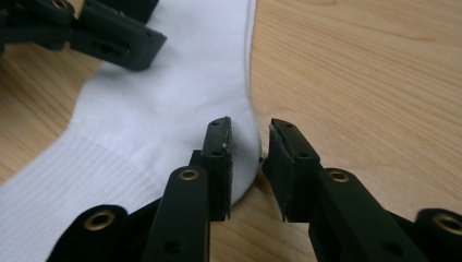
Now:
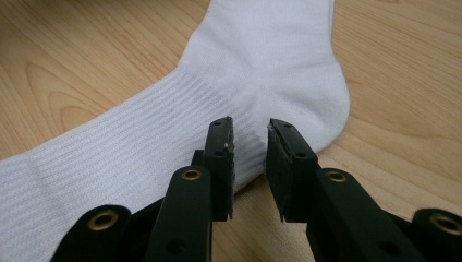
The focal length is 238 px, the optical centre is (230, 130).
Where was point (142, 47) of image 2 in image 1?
[49, 97]
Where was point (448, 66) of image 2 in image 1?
[388, 75]
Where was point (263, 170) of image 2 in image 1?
hidden
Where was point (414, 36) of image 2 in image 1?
[353, 43]
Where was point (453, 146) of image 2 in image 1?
[393, 175]
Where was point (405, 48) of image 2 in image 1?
[343, 59]
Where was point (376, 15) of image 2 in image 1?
[312, 23]
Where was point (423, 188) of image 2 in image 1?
hidden
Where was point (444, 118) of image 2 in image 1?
[383, 141]
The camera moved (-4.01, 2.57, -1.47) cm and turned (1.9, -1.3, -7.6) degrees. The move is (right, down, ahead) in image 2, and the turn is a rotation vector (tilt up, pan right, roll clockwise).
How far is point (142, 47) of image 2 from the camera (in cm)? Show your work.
Match in image 1: (49, 97)
Lens distortion: small
Corrected for the turn = (49, 97) rotated by (-1.9, 1.3, 7.6) degrees = (64, 83)
Parallax in x = 64 - 142 = -78 px
Pixels from centre = 64 - 230 = -166 px
Depth = (focal length · move right - pixels from centre · move ahead) / parallax = (238 · (-4.01) - (-166) · (-1.47)) / (-78) = (-954.38 - 244.02) / (-78) = -1198.4 / (-78) = 15.4 cm
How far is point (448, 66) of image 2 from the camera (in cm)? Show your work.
Match in image 1: (388, 75)
Lens distortion: small
Corrected for the turn = (388, 75) rotated by (-1.9, 1.3, 7.6) degrees = (400, 104)
Parallax in x = 400 - 448 = -48 px
Pixels from centre = 400 - 230 = 170 px
Depth = (focal length · move right - pixels from centre · move ahead) / parallax = (238 · (-4.01) - 170 · (-1.47)) / (-48) = (-954.38 - (-249.9)) / (-48) = -704.48 / (-48) = 14.7 cm
